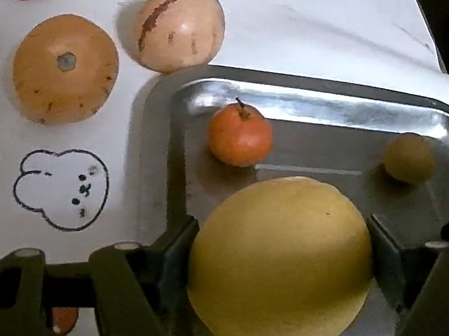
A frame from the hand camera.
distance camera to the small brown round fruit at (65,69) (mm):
170
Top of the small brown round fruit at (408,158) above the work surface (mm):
28
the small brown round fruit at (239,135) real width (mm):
30
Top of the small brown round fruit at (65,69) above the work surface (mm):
41
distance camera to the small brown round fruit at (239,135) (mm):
199
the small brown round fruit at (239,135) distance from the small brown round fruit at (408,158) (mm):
88
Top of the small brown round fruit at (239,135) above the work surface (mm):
24
